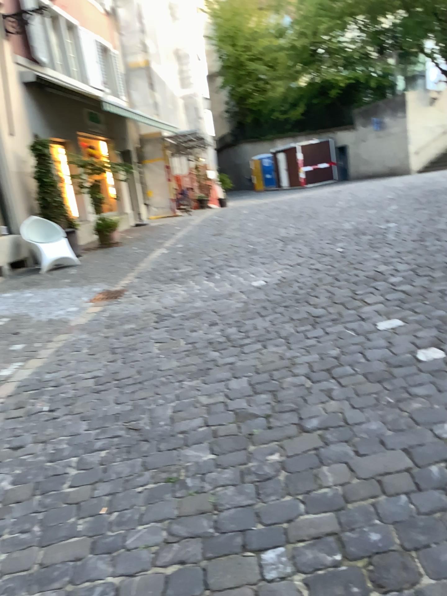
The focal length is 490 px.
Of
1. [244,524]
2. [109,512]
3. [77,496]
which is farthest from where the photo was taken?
[77,496]

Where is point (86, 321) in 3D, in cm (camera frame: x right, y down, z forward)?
(-132, 29, 477)

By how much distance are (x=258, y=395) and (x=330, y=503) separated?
3.05 ft

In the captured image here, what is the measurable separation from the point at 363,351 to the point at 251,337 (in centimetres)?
86

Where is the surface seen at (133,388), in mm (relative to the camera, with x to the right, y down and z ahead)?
(-561, 608, 3088)

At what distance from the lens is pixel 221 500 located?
1920 millimetres

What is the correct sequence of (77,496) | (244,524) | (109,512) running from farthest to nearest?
1. (77,496)
2. (109,512)
3. (244,524)

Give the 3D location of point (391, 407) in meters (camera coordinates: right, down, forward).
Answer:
(0.77, 0.53, 2.27)

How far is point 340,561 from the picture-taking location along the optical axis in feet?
5.04

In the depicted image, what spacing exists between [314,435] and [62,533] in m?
1.11

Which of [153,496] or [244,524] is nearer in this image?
[244,524]

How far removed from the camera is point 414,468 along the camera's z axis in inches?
72.4

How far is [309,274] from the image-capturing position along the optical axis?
4789mm

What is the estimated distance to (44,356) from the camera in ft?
13.2

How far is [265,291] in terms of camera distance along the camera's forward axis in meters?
4.56

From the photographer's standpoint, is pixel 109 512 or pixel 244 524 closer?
pixel 244 524

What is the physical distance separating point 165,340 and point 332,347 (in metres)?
1.37

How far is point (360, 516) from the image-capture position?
1.68 metres

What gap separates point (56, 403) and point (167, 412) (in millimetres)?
870

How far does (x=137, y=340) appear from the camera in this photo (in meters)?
3.97

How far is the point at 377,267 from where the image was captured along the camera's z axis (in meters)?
4.49

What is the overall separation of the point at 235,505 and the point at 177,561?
0.30m
